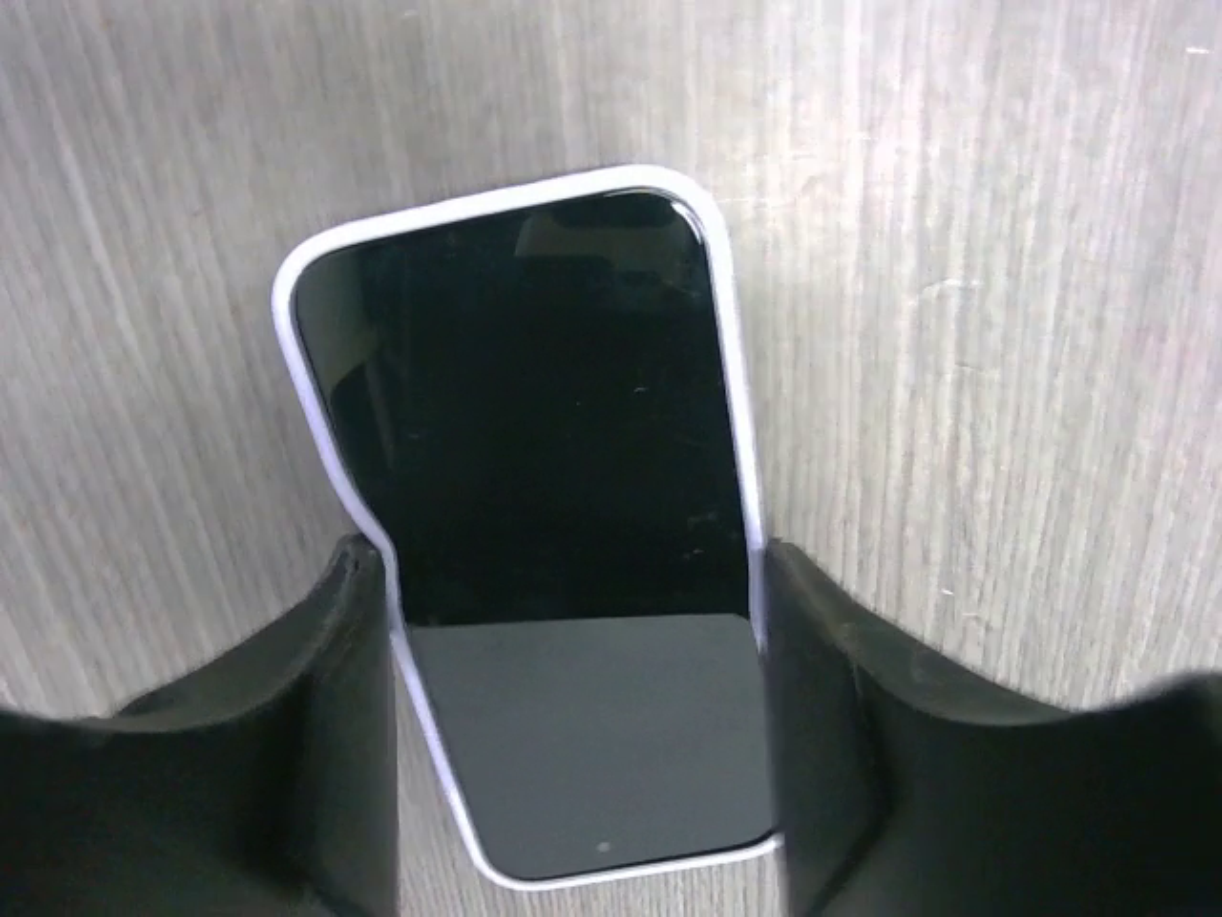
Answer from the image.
| width across the phone | 0.073 meters |
| estimated depth of the phone | 0.131 meters |
